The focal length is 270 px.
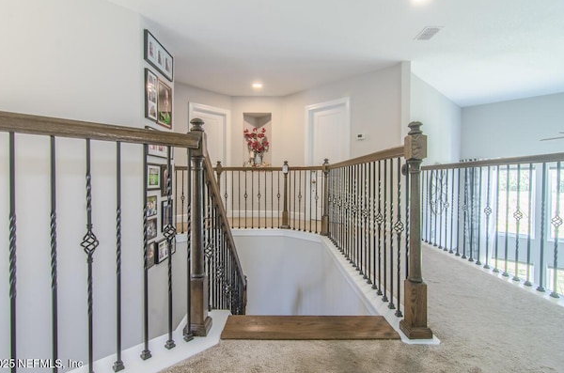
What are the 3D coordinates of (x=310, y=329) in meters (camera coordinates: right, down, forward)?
(0.14, 0.70, 1.32)

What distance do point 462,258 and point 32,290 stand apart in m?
3.63

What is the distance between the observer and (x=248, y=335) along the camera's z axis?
4.12ft

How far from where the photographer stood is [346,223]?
2556mm

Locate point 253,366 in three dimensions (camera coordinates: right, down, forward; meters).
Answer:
(-0.11, 0.71, 1.06)

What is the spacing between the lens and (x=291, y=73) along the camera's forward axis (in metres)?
3.98

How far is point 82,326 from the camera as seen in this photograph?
2065 mm

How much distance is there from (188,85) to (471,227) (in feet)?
14.5

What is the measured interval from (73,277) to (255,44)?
2.85 metres

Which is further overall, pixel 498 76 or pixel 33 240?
pixel 498 76

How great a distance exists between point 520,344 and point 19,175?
121 inches

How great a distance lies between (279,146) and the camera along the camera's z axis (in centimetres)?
520

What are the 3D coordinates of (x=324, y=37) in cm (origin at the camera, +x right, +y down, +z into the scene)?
(47, -164, 289)

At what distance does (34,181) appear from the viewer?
186cm

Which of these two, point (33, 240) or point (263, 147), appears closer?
point (33, 240)

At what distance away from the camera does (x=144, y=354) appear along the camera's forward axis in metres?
1.07

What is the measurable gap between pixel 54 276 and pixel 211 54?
3.10m

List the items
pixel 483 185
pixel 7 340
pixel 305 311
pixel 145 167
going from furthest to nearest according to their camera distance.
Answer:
pixel 483 185 > pixel 305 311 > pixel 7 340 > pixel 145 167

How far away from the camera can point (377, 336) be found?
49.4 inches

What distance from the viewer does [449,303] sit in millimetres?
1688

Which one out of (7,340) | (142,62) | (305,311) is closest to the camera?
(7,340)

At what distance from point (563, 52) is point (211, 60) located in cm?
435

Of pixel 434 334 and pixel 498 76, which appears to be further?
pixel 498 76
